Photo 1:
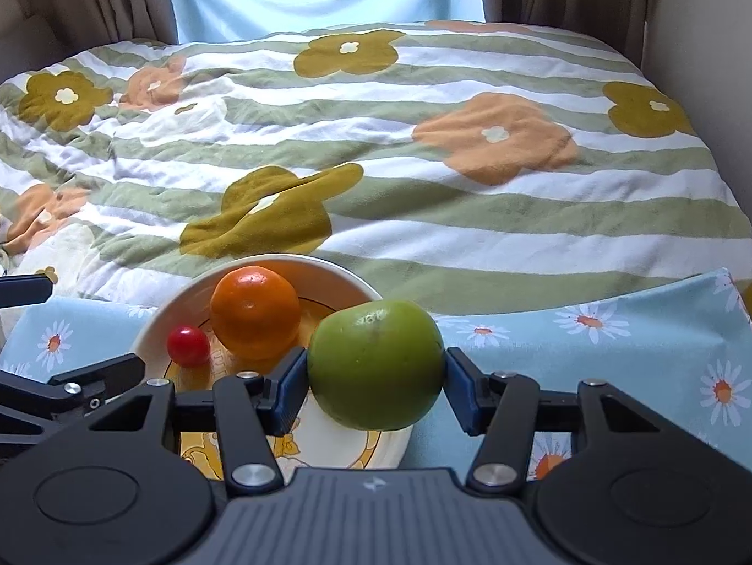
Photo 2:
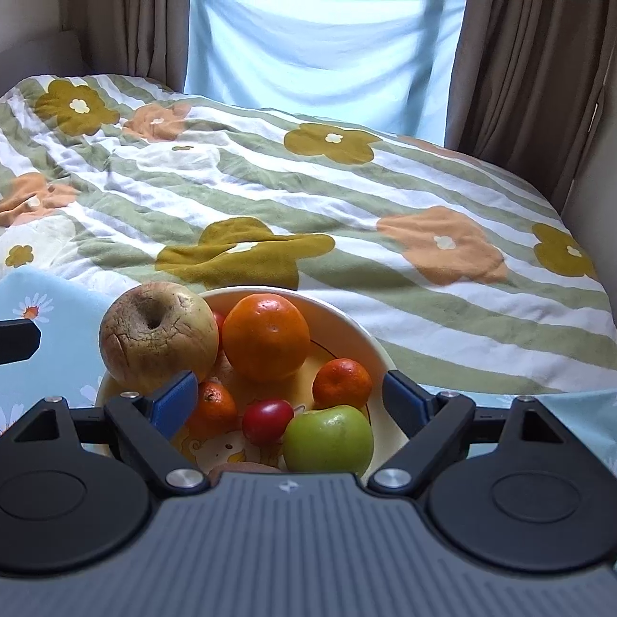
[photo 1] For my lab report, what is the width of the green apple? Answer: About 4.3 centimeters.
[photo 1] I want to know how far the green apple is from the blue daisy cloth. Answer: It comes to 24.1 centimeters.
